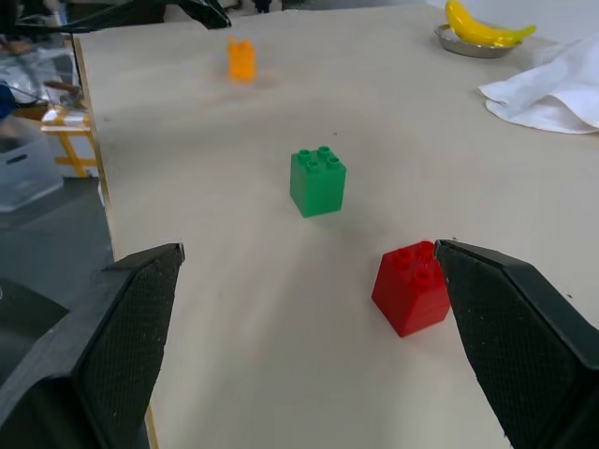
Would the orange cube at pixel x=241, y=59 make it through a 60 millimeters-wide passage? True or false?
True.

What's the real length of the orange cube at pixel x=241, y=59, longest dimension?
50 millimeters.

